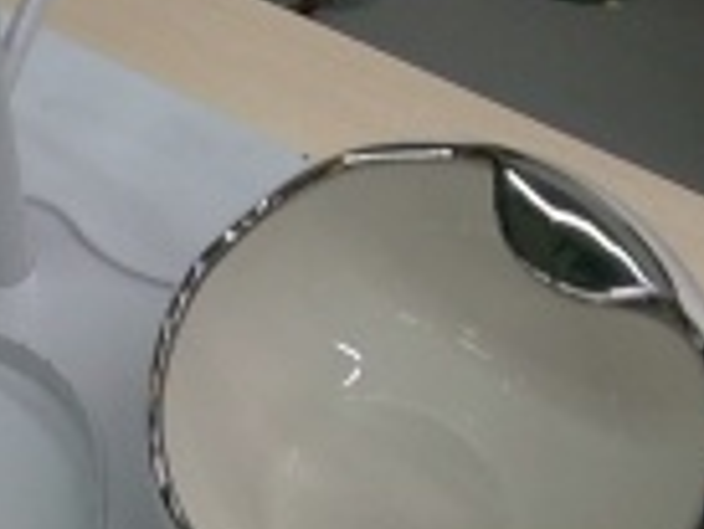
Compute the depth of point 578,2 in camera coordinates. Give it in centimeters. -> roughly 154.2 cm
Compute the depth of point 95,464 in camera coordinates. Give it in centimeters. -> roughly 32.8 cm
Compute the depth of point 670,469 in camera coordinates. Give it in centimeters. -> roughly 26.5 cm
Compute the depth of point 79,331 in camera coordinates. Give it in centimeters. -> roughly 34.3 cm
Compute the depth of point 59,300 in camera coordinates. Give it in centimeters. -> roughly 35.0 cm
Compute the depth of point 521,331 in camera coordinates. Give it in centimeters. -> roughly 30.4 cm
